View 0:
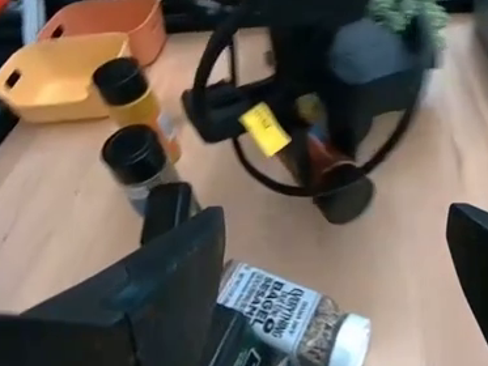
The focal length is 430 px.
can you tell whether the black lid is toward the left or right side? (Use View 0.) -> Left.
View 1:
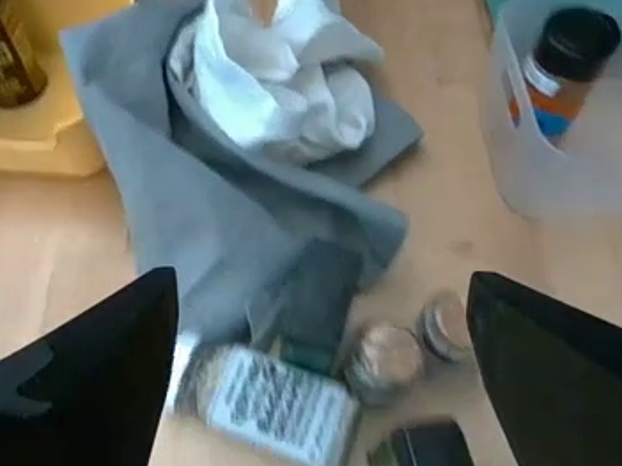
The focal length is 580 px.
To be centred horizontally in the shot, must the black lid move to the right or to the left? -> Left.
